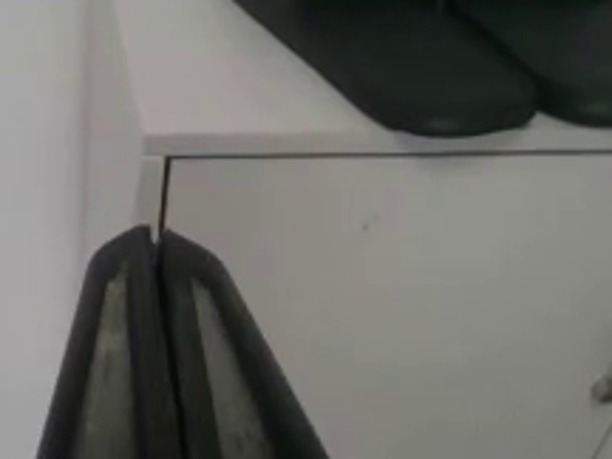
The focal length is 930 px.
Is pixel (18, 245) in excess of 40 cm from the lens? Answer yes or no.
Yes.
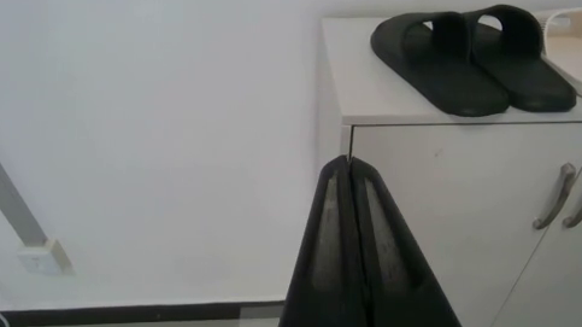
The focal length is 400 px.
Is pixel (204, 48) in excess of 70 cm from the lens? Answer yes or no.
No.
